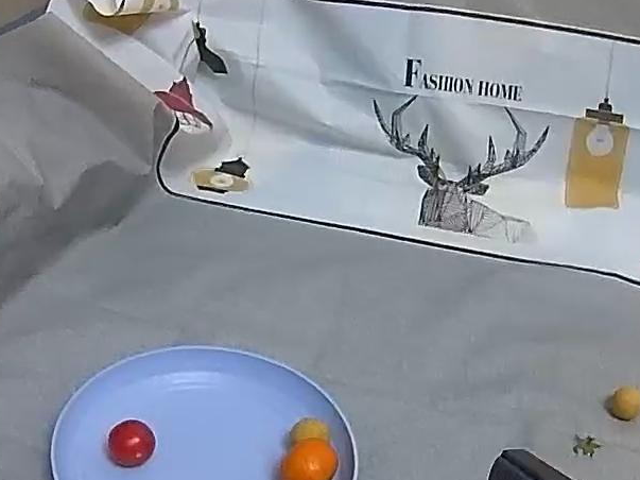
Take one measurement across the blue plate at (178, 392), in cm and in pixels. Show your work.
True size ≈ 19.9 cm
Edge pixels: (50, 462), (358, 462)
Size in the image = 358 - 50 = 308 px
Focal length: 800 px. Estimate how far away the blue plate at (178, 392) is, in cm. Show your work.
Depth = focal length · true size / size in the image = 800 · 19.9 / 308 = 51.7 cm
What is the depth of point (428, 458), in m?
0.530
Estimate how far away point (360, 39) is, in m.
0.801
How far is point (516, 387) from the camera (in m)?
0.589
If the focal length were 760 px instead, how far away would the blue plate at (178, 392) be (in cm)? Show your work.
Depth = focal length · true size / size in the image = 760 · 19.9 / 308 = 49.1 cm
